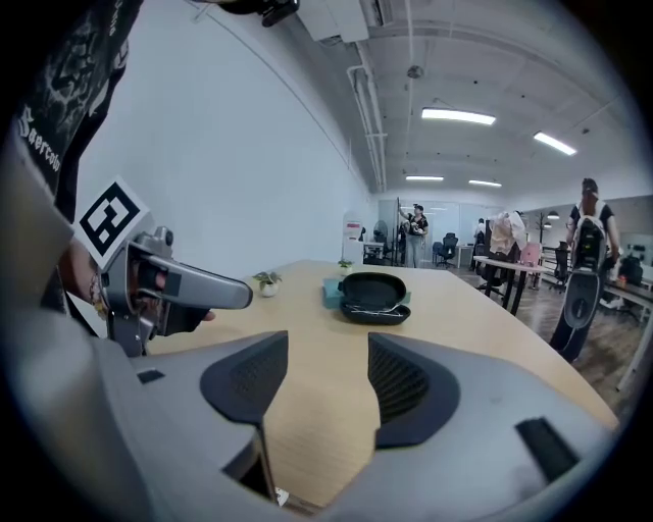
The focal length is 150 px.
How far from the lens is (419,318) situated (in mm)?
335

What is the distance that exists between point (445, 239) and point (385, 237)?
1.933 metres

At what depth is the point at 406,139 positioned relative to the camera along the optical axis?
301.0 centimetres

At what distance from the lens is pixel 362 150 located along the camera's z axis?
3.333m

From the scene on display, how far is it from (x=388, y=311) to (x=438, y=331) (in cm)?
12.3

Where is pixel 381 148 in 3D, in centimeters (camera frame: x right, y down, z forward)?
(113.7, -228.7, 272.3)

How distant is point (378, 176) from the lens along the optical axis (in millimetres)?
4212

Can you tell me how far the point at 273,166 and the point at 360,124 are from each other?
2.819 m

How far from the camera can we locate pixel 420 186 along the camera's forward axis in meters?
4.333

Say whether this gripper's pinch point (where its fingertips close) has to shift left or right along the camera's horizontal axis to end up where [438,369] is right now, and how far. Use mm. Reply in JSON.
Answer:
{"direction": "right", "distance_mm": 50}

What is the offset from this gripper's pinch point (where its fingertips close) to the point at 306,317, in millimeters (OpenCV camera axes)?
(-41, 92, 249)

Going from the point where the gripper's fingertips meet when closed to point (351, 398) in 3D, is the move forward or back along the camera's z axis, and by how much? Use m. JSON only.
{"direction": "forward", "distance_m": 0.047}

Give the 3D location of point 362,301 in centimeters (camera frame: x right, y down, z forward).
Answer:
(9.2, 11.2, 38.1)

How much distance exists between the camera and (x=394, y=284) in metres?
0.391

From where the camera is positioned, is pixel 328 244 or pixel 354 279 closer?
pixel 354 279

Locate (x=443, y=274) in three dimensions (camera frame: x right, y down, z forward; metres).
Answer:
(0.650, 0.096, 0.735)

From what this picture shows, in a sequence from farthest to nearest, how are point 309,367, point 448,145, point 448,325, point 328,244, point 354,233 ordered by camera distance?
point 448,145
point 354,233
point 328,244
point 448,325
point 309,367

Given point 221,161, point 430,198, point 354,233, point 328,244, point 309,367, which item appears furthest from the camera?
point 430,198

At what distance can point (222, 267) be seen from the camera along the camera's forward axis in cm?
62.2

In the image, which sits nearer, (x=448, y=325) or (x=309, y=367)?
(x=309, y=367)

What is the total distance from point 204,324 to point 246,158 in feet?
2.627

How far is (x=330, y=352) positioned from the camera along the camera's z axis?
0.242 metres

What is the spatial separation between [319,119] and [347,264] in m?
1.758

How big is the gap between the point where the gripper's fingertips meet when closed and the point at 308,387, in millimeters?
138

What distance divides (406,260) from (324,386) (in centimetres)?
369.8

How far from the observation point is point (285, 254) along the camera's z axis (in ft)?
3.508
